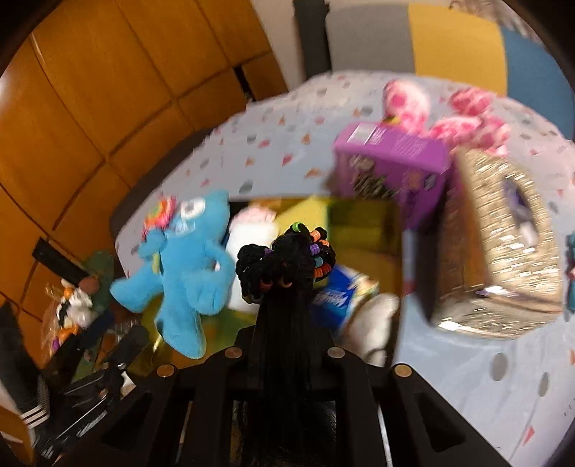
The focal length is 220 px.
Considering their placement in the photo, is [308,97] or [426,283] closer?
[426,283]

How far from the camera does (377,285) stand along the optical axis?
0.647 feet

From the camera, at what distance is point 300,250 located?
0.368 feet

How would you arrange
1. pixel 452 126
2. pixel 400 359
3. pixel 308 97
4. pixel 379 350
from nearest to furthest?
pixel 379 350
pixel 400 359
pixel 452 126
pixel 308 97

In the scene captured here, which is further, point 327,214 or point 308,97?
point 308,97

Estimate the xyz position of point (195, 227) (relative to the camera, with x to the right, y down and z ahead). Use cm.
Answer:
(-9.7, -2.6, 23.1)

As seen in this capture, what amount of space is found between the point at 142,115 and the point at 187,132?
24.5cm

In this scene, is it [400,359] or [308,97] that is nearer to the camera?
[400,359]

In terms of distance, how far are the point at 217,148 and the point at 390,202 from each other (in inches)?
19.97

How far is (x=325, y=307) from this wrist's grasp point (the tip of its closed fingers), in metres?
0.079

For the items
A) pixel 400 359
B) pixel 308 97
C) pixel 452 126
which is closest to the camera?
pixel 400 359

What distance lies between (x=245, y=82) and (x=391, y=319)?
1307mm

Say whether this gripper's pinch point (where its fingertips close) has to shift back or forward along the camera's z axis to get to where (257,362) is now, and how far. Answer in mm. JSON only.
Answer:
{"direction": "back", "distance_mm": 53}

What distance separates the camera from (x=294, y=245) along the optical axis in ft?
0.370

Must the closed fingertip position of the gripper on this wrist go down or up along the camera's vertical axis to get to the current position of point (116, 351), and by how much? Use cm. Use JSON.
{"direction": "down", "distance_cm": 3.8}

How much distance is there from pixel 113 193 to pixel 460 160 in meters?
1.007

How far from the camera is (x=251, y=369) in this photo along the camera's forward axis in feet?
0.239

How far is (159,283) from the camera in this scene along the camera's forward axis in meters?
0.225

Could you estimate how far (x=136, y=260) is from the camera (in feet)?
1.310

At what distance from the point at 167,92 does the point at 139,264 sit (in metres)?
0.803

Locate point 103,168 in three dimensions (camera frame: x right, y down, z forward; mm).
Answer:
(-695, -319, 600)

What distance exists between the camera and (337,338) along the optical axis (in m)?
0.179

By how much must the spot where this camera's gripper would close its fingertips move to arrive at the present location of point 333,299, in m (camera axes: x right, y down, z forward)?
(0.046, 0.008, 0.069)

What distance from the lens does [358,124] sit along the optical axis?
0.216 metres

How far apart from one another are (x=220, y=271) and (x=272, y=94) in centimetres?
134.7

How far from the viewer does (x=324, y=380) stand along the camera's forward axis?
6.8cm

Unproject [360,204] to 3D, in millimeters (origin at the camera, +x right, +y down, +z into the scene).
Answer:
(85, -51, 228)
